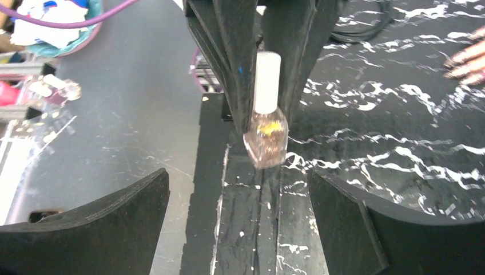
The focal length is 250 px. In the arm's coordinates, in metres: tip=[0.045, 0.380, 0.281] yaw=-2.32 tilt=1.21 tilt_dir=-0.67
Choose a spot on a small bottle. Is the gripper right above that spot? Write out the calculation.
Small bottle: at (266, 136)
Going straight down, the gripper lands at: (268, 203)
Gap right in the picture: about 0.024 m
Gap up in the picture: about 0.017 m
Picture right, in the arm's axes = (cos(yaw), sin(yaw)) = (cos(-2.32), sin(-2.32)) = (-0.681, -0.732)
Picture up, in the arm's axes = (-sin(yaw), cos(yaw)) = (0.732, -0.681)
Move = gap right * picture right + gap up * picture up = 0.024 * (-0.681, -0.732) + 0.017 * (0.732, -0.681) = (-0.004, -0.029) m
Goal = tip + move = (0.045, 0.380) + (-0.004, -0.029) = (0.041, 0.351) m
Distance to move = sqrt((-0.004)^2 + (-0.029)^2) = 0.029 m
Lined up (within 0.02 m)? 0.029 >= 0.02, so no
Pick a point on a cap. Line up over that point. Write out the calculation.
Cap: at (268, 58)
Going straight down, the gripper lands at: (268, 203)
Gap right in the picture: about 0.029 m
Gap up in the picture: about 0.053 m
Picture right, in the arm's axes = (cos(yaw), sin(yaw)) = (cos(-2.32), sin(-2.32)) = (-0.681, -0.732)
Picture up, in the arm's axes = (-sin(yaw), cos(yaw)) = (0.732, -0.681)
Move = gap right * picture right + gap up * picture up = 0.029 * (-0.681, -0.732) + 0.053 * (0.732, -0.681) = (0.019, -0.057) m
Goal = tip + move = (0.045, 0.380) + (0.019, -0.057) = (0.064, 0.323) m
Distance to move = sqrt(0.019^2 + (-0.057)^2) = 0.060 m
Lined up before moving (within 0.02 m)? 0.060 >= 0.02, so no
